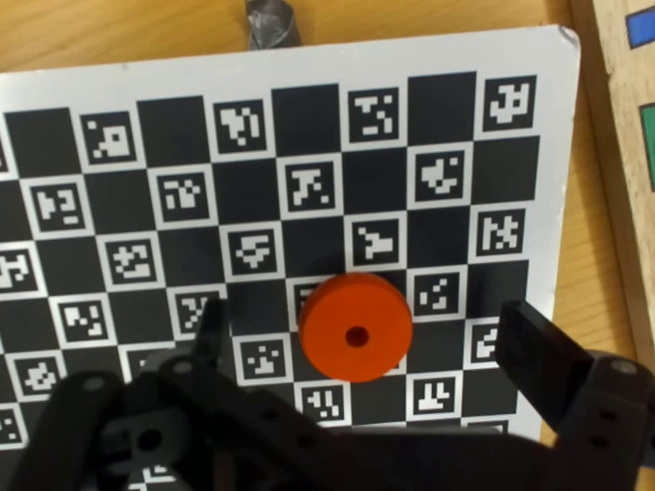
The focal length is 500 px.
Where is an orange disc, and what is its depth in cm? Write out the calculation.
Position in the image: (355, 318)
Endpoints: (299, 327), (412, 327)
Size in the image = 412 - 299 = 113 px
Physical size ≈ 3.6 cm
Depth = focal length · physical size / size in the image = 500 · 3.6 / 113 = 15.9 cm
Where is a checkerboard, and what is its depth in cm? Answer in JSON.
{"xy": [73, 200], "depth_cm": 15.8}
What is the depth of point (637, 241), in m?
0.166
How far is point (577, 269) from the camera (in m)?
0.181
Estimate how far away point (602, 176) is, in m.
0.172
